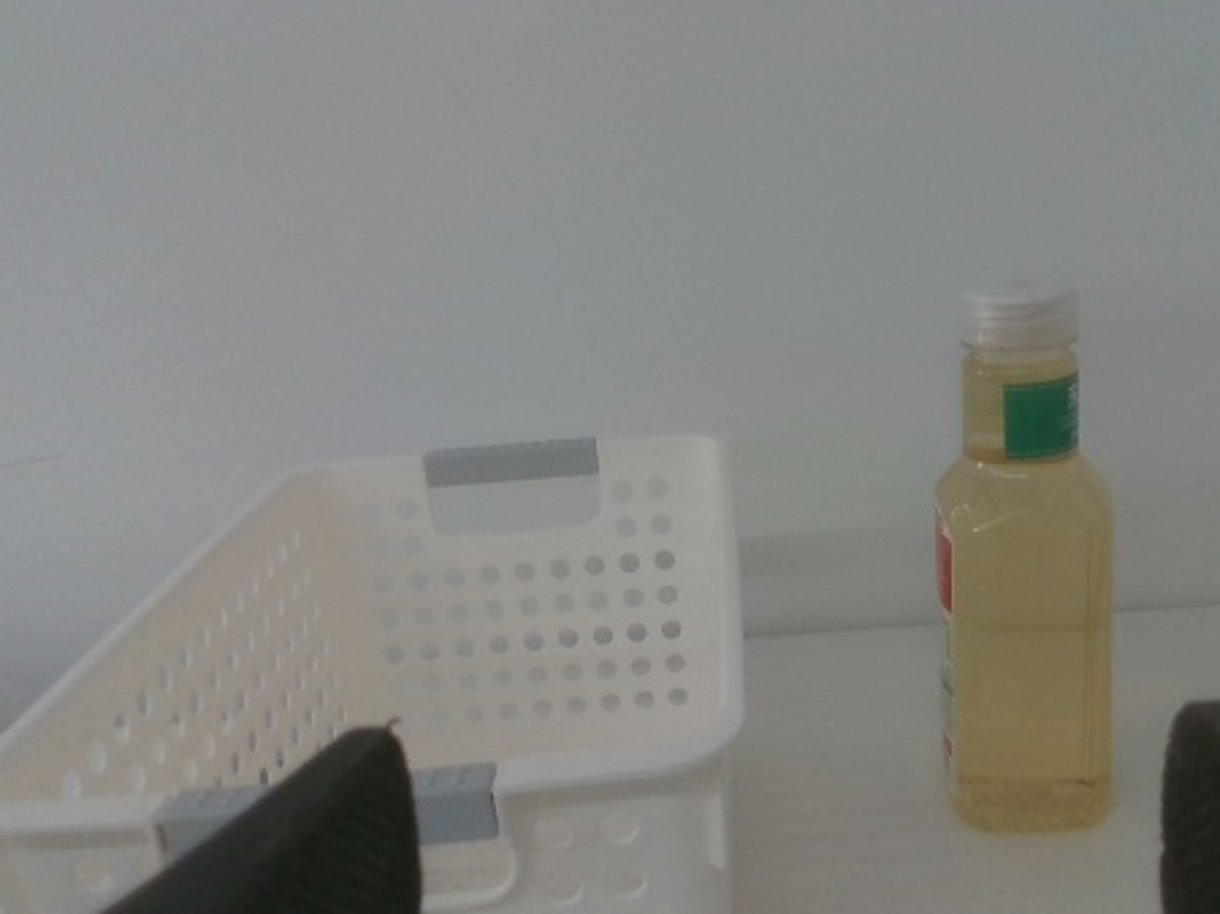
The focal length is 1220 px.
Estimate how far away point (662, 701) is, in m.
0.54
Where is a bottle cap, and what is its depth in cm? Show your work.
Location: (1026, 313)
Opposite edges: (971, 315), (1074, 315)
Apparent size = 1074 - 971 = 103 px
Actual size ≈ 3.3 cm
Distance from the camera = focal length · actual size / apparent size = 1220 · 3.3 / 103 = 39.1 cm
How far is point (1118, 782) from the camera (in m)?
0.49
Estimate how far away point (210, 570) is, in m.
0.40
